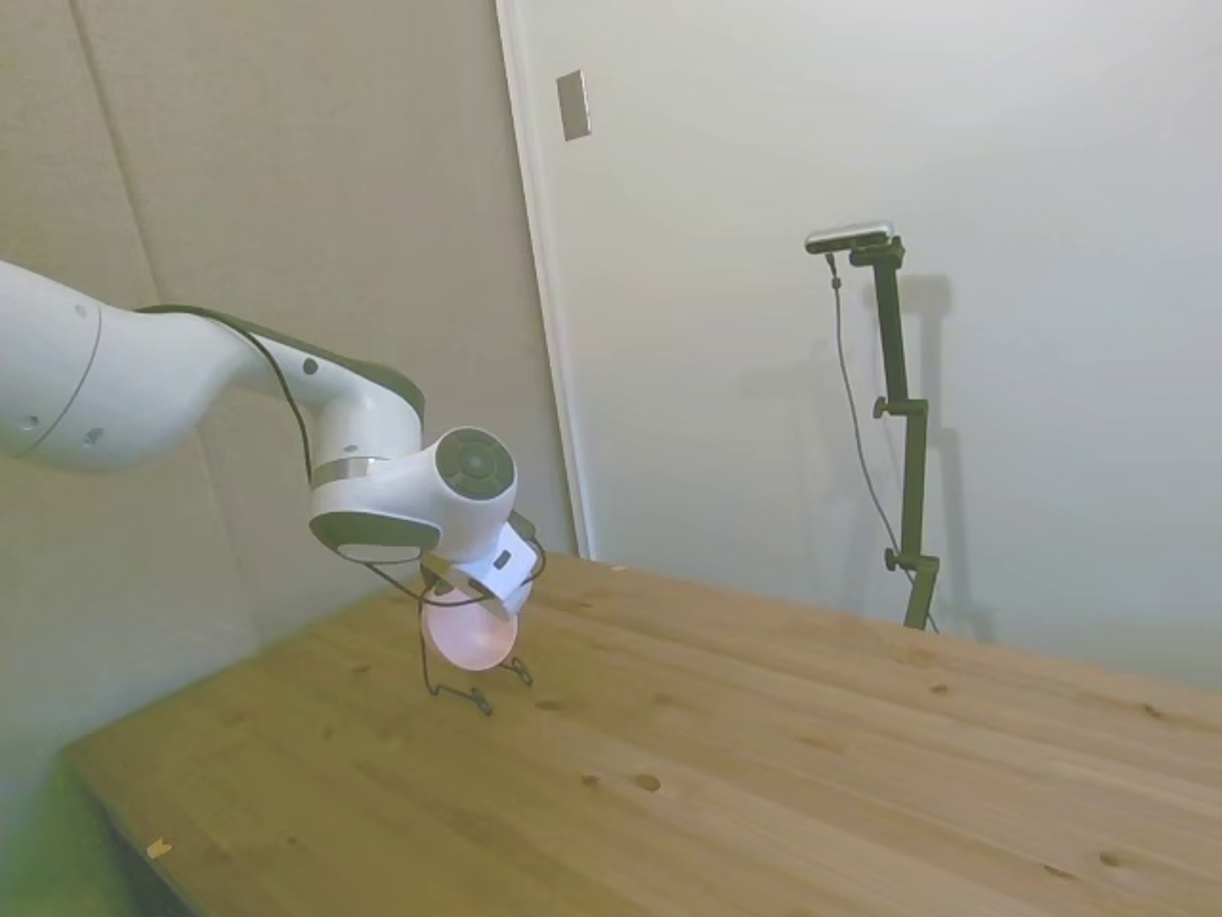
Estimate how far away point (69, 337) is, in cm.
43.4
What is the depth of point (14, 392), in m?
0.416
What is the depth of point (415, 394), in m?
0.707
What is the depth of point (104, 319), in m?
0.458
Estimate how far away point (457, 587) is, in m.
0.821
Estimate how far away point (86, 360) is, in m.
0.439
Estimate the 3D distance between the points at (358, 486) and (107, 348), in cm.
21.8
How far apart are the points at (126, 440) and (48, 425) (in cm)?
4.1
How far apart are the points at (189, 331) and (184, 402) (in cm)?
6.0
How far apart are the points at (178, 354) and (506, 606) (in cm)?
39.6
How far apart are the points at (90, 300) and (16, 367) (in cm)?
6.8
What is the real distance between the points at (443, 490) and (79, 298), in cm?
27.6
